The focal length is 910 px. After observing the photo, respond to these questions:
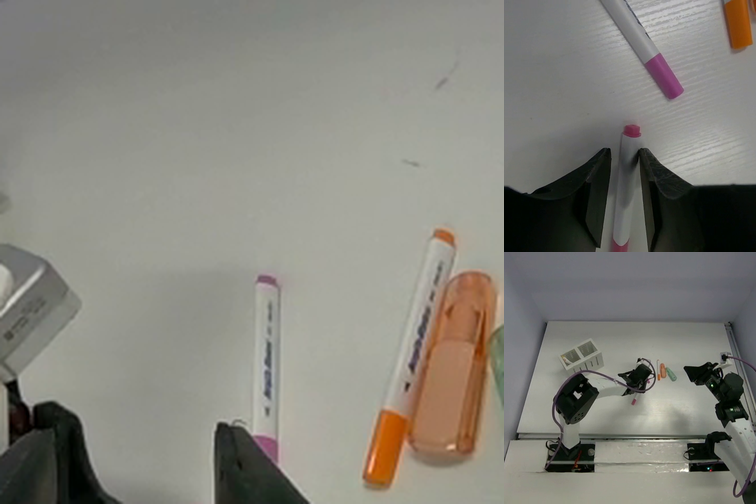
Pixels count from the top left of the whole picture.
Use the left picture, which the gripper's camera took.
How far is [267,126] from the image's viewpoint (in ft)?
1.779

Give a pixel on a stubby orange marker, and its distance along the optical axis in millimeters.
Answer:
(461, 370), 370 millimeters

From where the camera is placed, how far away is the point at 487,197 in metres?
0.429

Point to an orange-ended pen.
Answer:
[409, 352]

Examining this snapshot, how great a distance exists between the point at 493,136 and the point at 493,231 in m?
0.056

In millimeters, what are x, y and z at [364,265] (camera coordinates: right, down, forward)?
(53, 7, 446)

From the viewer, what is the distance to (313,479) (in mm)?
394

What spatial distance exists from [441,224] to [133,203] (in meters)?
0.215

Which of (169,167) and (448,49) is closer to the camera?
(448,49)

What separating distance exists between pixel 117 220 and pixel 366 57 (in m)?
0.179

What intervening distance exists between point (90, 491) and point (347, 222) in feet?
0.640

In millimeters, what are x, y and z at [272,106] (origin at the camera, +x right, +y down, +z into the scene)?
(11, -86, 550)

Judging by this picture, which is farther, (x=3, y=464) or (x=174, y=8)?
(x=174, y=8)

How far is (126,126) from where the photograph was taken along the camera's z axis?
2.053ft

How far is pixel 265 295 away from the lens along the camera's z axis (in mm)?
468

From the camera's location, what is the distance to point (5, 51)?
2.605ft

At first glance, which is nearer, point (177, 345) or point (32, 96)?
point (177, 345)

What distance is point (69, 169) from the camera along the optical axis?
63.6 cm

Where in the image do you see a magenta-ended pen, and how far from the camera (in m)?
(265, 352), 0.447 m

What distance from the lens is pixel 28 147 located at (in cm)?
68.4
